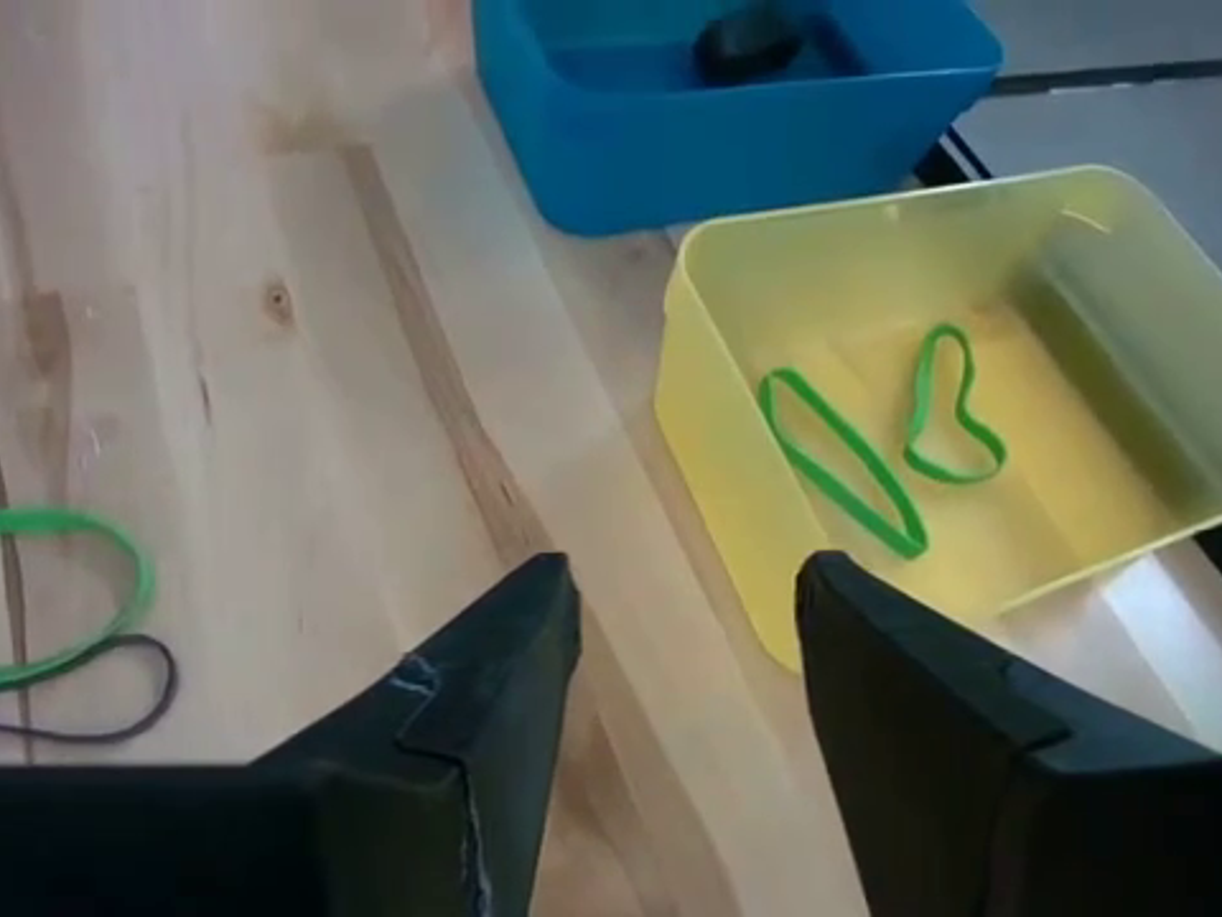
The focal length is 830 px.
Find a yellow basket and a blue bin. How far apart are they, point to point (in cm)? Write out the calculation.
Yellow basket: at (1169, 421), depth ≈ 29.0 cm
Blue bin: at (650, 151), depth ≈ 27.8 cm
Offset in the image plane ≈ 20.5 cm
Depth offset = 29.0 - 27.8 = 1.2 cm
Straight-line distance = √(offset in the image plane² + depth offset²) = √(20.5² + 1.2²) = 20.5 cm
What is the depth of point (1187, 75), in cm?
222.0
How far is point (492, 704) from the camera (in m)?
0.065
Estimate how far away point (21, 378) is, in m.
0.238
